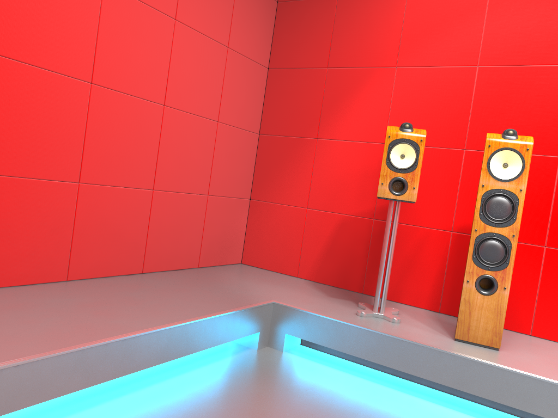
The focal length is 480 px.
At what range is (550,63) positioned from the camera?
2676 mm

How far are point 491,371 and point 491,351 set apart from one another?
0.70 feet

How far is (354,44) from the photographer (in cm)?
329

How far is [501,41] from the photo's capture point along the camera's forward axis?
111 inches

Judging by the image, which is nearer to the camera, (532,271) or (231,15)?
(532,271)

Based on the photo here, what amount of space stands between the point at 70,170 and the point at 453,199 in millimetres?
2152

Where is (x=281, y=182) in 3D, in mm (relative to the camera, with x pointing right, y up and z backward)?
(22, 198, -3553)

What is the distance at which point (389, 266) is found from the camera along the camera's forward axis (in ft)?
8.54

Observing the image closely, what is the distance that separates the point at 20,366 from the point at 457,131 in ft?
8.35

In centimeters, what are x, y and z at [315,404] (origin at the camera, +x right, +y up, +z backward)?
(15, -81, -200)

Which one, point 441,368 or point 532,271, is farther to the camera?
point 532,271

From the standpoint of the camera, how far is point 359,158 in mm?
3245

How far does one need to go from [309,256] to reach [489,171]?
146 centimetres

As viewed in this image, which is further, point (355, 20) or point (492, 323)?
point (355, 20)

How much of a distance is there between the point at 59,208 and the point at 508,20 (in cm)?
267

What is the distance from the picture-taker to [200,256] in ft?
10.8

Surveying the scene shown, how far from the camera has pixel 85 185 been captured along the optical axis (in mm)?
2453

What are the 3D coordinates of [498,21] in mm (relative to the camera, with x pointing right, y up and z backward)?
(1284, 1096, -2822)

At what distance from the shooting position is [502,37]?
2810 mm

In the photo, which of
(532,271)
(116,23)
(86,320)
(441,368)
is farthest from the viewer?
(532,271)

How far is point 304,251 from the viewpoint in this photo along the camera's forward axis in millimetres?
3433

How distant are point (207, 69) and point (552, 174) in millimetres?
2128

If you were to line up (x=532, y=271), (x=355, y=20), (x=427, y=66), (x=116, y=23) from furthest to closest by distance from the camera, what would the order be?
(x=355, y=20) > (x=427, y=66) > (x=532, y=271) > (x=116, y=23)
